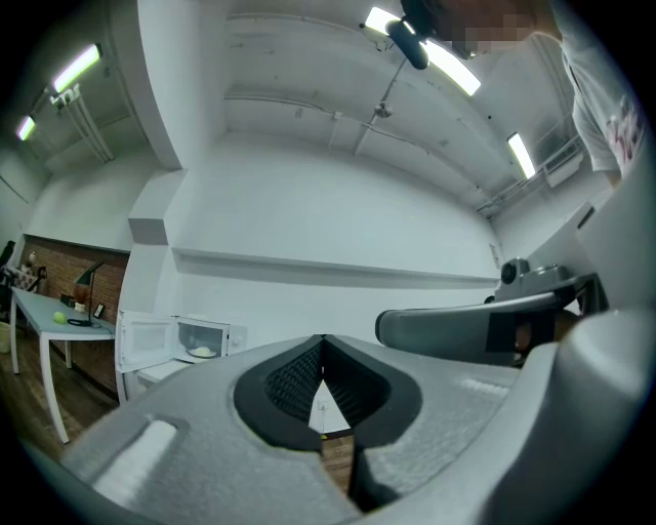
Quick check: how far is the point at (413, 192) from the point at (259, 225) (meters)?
2.10
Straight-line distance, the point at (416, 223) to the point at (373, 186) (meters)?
0.70
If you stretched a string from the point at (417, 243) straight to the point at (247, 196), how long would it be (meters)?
1.80
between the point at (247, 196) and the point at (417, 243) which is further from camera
point at (417, 243)
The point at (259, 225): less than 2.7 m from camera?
yes
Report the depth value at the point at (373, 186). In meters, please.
1.72
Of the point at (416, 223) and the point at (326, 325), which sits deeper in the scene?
point at (416, 223)
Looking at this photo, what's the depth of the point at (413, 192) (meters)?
1.96
